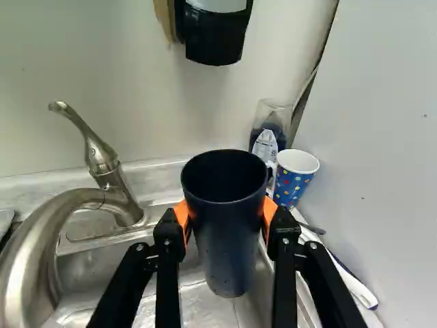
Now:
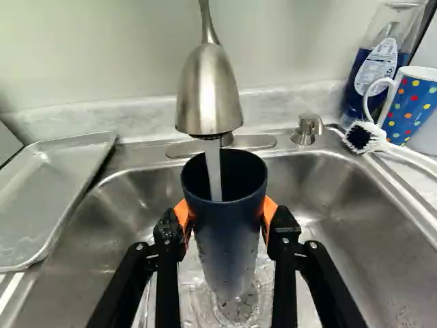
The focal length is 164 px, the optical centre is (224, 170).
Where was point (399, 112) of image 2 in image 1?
[280, 189]
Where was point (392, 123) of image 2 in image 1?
[278, 196]
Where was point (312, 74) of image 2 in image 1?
[219, 146]
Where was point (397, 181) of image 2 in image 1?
hidden
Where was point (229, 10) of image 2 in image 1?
[125, 102]
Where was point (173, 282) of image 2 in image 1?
on the gripper
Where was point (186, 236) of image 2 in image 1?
on the gripper
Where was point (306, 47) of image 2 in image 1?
[209, 127]
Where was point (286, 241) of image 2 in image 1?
on the gripper
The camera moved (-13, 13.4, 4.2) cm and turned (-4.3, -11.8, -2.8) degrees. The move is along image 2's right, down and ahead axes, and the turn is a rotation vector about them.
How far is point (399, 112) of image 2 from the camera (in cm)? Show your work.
In image 1: (280, 189)
Lens distortion: too large to triangulate
Depth by eye ~ 29.9 cm
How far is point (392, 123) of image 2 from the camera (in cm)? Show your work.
In image 1: (278, 196)
Lens distortion: too large to triangulate
Depth by eye ~ 31.5 cm
